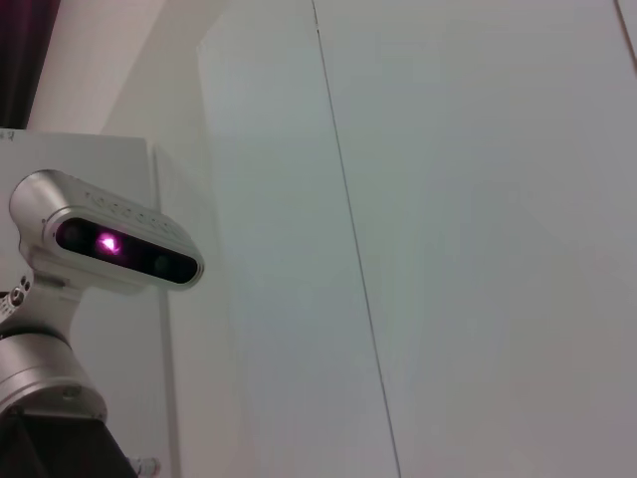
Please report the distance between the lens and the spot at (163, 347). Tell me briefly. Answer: Somewhere near 1.33 meters.
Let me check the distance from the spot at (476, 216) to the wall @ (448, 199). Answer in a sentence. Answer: My estimate is 0.04 meters.
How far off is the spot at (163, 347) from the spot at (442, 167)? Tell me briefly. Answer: Estimated: 0.90 meters.
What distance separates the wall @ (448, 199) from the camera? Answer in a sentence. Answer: Its depth is about 0.62 meters.
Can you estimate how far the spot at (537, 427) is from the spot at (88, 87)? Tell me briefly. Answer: approx 1.73 meters
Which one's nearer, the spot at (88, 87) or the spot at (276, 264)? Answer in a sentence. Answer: That would be the spot at (276, 264).
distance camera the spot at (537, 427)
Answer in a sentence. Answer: I'd estimate 0.54 meters.
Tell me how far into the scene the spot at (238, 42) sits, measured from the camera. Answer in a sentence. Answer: The camera is 1.00 meters from the spot at (238, 42).
